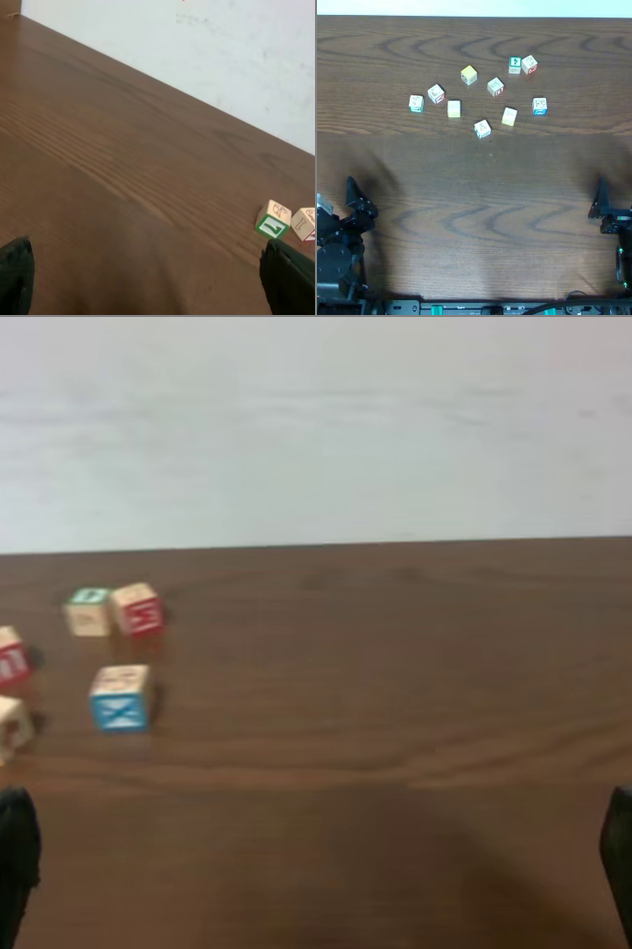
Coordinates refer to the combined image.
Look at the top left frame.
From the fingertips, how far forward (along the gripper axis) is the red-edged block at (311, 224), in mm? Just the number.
216
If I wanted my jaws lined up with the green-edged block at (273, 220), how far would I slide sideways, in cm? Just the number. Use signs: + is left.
-14.6
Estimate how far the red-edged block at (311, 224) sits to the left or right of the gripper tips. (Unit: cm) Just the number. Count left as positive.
-19.8
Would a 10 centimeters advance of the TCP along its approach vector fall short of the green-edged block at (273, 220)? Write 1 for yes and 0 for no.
1
